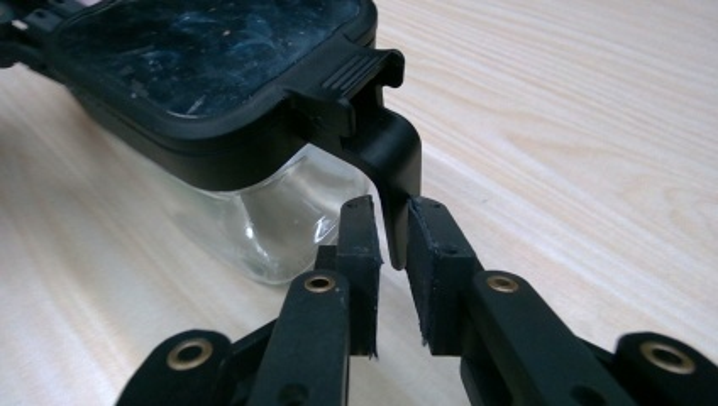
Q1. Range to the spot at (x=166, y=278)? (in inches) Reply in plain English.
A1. The estimated depth of the spot at (x=166, y=278) from the camera is 5.9 in.

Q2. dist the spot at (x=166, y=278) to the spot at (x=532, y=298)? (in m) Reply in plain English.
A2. distance from the spot at (x=166, y=278) to the spot at (x=532, y=298) is roughly 0.139 m

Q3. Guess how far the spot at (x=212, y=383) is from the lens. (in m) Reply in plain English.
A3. The distance from the camera to the spot at (x=212, y=383) is 0.052 m.

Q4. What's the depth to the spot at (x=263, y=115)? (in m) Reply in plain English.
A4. Relative to the camera, the spot at (x=263, y=115) sits at a depth of 0.090 m.

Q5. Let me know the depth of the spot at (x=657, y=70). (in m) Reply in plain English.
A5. The spot at (x=657, y=70) appears at a camera distance of 0.226 m.

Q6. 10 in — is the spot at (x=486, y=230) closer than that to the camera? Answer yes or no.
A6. yes

